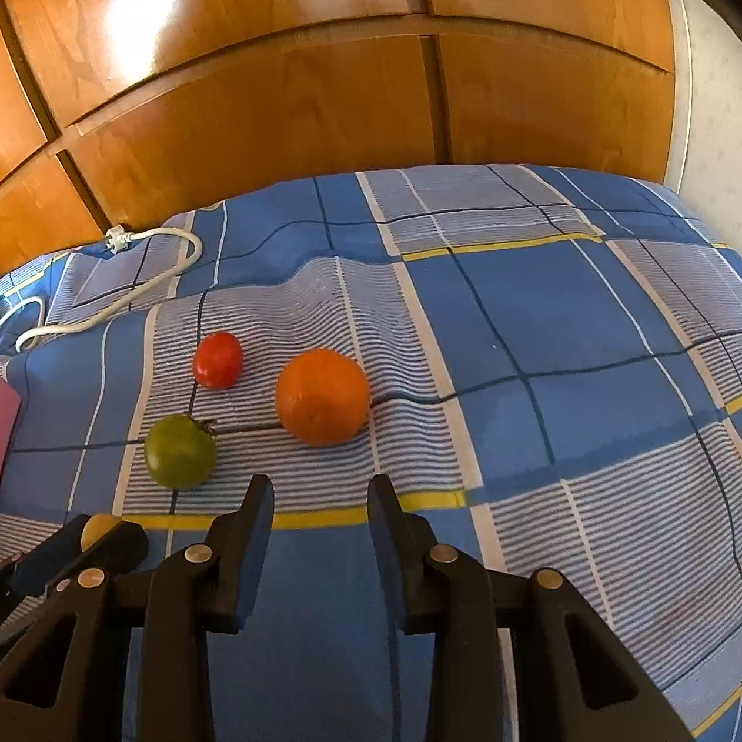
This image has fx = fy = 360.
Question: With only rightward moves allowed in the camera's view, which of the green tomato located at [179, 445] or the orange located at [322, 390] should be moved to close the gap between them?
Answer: The green tomato.

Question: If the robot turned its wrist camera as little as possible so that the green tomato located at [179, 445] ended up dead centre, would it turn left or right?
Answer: Left.

